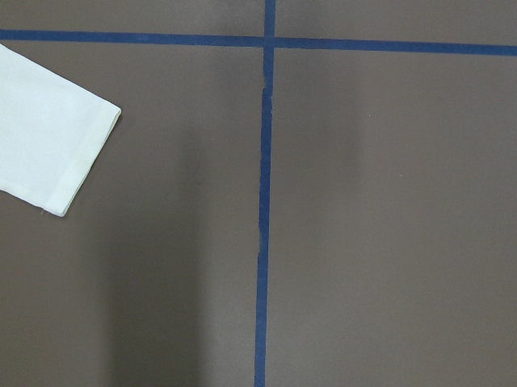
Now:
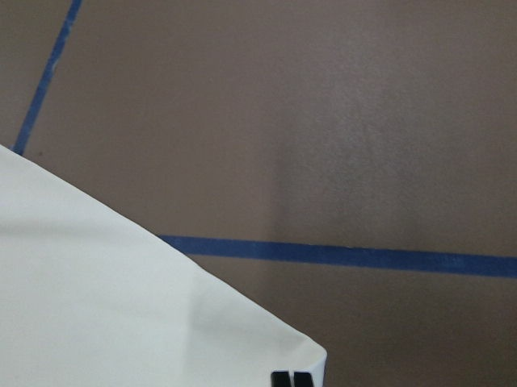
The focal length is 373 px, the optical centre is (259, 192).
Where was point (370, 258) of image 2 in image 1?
[102, 37]
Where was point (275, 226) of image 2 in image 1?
[50, 22]
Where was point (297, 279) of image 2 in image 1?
[63, 50]
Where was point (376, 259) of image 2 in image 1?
[105, 38]
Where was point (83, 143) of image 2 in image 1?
out of view
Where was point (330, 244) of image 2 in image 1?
[81, 31]
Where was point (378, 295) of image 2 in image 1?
[105, 56]
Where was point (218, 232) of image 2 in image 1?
[16, 26]
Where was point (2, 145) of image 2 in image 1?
out of view
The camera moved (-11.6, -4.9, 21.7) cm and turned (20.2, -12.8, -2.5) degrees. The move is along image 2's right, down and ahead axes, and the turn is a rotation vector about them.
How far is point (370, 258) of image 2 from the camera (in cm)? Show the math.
Match in image 1: (102, 37)
Lens distortion: small
Corrected for the turn = (102, 37) rotated by (-20.2, 12.8, 2.5) degrees = (205, 178)
Parallax in x = 205 - 370 = -165 px
Pixels from centre = 205 - 259 = -54 px
Depth = (focal length * move right - pixels from centre * move ahead) / parallax = (373 * (-11.6) - (-54) * 21.7) / (-165) = (-4326.8 - (-1171.8)) / (-165) = -3155 / (-165) = 19.1 cm
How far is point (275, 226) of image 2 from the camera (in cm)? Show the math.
Match in image 1: (50, 22)
Lens distortion: small
Corrected for the turn = (50, 22) rotated by (-20.2, 12.8, 2.5) degrees = (165, 166)
Parallax in x = 165 - 275 = -110 px
Pixels from centre = 165 - 259 = -94 px
Depth = (focal length * move right - pixels from centre * move ahead) / parallax = (373 * (-11.6) - (-94) * 21.7) / (-110) = (-4326.8 - (-2039.8)) / (-110) = -2287 / (-110) = 20.8 cm
